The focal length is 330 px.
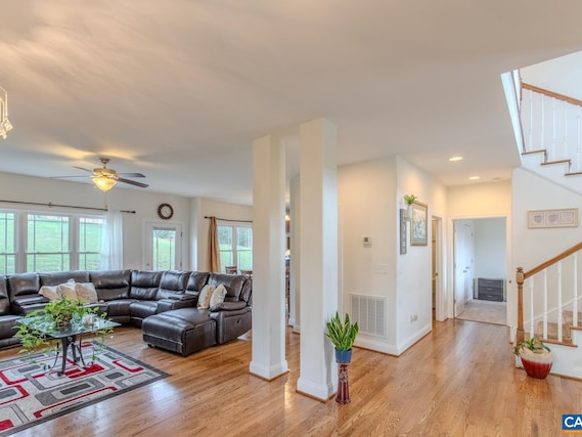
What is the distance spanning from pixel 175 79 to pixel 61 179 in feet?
17.2

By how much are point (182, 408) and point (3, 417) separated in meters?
1.44

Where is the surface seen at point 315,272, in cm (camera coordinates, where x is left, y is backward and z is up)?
(-23, -309, -51)

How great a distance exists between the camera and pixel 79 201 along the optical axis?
6423 mm

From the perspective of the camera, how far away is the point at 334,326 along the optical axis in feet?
9.80

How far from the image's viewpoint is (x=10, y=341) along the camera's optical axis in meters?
4.35

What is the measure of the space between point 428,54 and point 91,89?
7.91ft

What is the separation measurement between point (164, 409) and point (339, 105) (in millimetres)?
3018

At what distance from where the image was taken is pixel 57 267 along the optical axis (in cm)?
615

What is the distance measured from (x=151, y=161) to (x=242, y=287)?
2.35 metres

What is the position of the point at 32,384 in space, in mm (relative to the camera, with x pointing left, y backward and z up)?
(2615, -3227, -1672)

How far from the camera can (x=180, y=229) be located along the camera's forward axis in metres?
8.27

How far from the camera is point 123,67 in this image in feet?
7.05

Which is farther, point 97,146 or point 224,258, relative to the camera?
point 224,258

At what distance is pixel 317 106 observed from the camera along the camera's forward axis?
9.26 ft

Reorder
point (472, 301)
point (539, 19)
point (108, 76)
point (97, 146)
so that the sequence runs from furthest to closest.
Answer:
point (472, 301) → point (97, 146) → point (108, 76) → point (539, 19)

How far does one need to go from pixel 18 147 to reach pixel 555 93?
7.41 m

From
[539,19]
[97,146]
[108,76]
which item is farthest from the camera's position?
[97,146]

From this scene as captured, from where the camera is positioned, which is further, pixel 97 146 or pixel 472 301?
pixel 472 301

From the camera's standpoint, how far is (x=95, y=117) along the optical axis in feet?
9.90

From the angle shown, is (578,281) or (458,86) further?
(578,281)

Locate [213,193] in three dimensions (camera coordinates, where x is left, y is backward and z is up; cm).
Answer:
(187, -777, 59)

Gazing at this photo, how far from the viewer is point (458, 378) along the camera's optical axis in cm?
359
